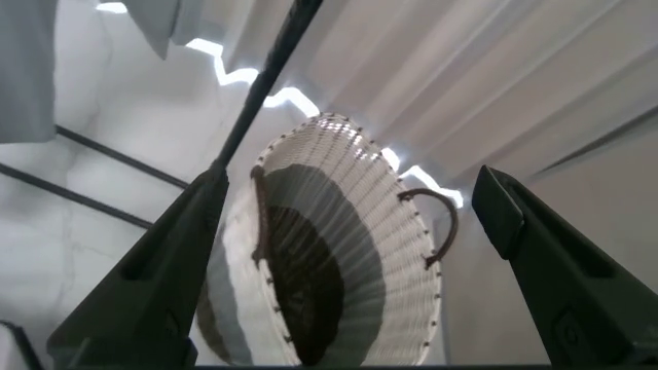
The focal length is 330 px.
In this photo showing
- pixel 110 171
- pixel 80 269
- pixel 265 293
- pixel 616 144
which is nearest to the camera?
pixel 265 293

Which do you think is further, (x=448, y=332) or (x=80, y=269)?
(x=448, y=332)

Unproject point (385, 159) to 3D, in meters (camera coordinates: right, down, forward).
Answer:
(0.117, -0.051, 0.658)

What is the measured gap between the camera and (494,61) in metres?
1.048

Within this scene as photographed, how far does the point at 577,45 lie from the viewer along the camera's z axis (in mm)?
969

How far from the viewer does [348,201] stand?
74.8cm

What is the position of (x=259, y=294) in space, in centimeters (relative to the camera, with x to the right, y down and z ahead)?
(-8.5, 14.0, 42.9)

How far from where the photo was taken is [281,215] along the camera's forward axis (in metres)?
0.845

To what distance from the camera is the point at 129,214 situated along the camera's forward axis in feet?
2.592

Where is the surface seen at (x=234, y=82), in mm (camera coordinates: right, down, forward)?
(-326, -370, 1193)

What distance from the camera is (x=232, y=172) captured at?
1.013m

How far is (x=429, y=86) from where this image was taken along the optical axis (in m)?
1.148

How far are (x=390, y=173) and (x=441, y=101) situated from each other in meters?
0.666

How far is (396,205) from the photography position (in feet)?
2.106

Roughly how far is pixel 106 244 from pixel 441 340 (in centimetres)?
103.4

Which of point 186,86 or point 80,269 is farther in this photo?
point 186,86

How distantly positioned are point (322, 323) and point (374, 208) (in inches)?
12.64

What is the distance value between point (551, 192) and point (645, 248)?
0.302 meters

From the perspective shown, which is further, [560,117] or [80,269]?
[560,117]

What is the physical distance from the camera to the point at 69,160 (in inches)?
30.69

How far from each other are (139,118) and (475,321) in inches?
46.95

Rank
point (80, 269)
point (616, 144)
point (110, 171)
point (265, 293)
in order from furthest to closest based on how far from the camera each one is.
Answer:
point (616, 144), point (110, 171), point (80, 269), point (265, 293)

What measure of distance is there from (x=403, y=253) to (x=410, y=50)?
73.3 cm
